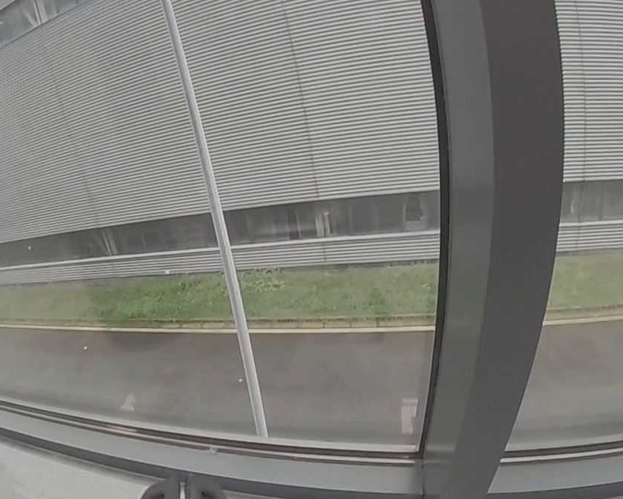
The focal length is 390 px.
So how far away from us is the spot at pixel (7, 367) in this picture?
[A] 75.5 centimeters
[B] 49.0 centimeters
A
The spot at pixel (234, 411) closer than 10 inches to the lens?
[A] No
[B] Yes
A
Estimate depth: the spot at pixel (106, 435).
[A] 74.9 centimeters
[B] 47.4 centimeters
A
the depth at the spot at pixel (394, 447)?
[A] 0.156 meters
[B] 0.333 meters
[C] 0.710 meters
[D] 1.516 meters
C
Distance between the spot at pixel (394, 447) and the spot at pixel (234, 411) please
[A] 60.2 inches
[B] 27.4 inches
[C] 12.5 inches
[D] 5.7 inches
C
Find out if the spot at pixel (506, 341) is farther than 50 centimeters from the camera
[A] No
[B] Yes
A
